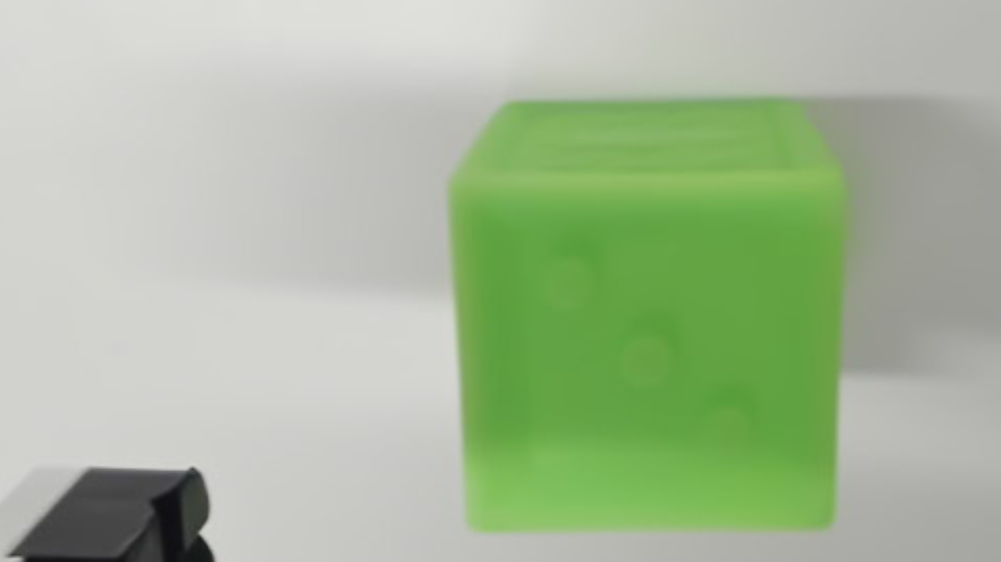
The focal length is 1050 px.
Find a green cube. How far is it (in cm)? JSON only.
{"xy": [650, 244], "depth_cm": 14.8}
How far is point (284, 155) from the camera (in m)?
0.199
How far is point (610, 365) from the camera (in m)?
0.153
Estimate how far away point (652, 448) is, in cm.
15.6
